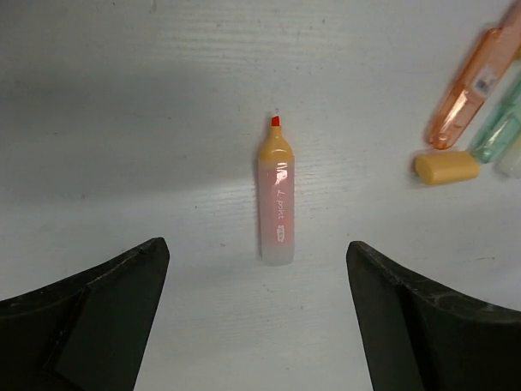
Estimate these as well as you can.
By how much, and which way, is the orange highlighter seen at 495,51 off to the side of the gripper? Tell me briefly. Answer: Probably 15.5 centimeters to the right.
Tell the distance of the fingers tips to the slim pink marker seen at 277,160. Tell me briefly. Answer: approx 8.1 centimeters
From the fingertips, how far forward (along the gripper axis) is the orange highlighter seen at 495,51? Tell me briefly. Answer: Still 13.9 centimeters.
